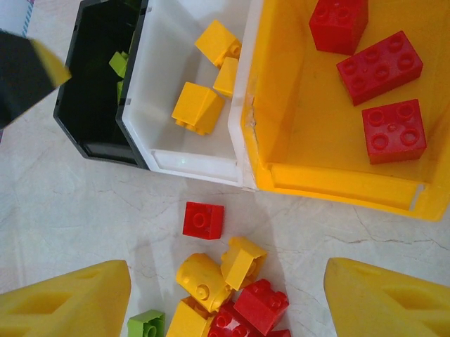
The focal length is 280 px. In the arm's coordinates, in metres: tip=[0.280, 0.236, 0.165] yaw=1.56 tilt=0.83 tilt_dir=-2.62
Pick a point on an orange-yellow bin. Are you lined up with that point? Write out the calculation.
Orange-yellow bin: at (302, 124)
Spot straight below the gripper: (317, 249)
Offset right in the picture ≈ -0.002 m
Offset up in the picture ≈ 0.104 m
Picture right, in the arm's axes = (cos(yaw), sin(yaw)) = (cos(1.56), sin(1.56)) = (0.011, 1.000)
Picture up, in the arm's axes = (-sin(yaw), cos(yaw)) = (-1.000, 0.011)
Move = offset right × picture right + offset up × picture up = -0.002 × (0.011, 1.000) + 0.104 × (-1.000, 0.011) = (-0.104, -0.001) m
Goal = tip + move = (0.280, 0.236) + (-0.104, -0.001) = (0.176, 0.235) m
Length of the move = √((-0.104)² + (-0.001)²) = 0.104 m
Lined up (within 0.02 m)? 0.104 ≥ 0.02, so no
